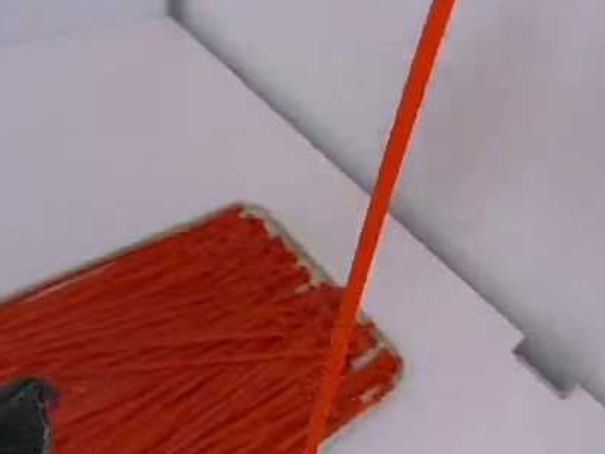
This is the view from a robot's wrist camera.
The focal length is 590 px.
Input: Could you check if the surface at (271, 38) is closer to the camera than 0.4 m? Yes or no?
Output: No.
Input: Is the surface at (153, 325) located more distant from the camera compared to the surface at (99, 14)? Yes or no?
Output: No.
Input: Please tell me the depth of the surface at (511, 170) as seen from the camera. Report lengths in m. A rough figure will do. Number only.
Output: 0.57
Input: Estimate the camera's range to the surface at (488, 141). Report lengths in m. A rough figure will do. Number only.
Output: 0.58
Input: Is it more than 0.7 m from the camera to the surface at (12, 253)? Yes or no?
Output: No.
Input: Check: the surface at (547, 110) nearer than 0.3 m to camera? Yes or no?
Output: No.
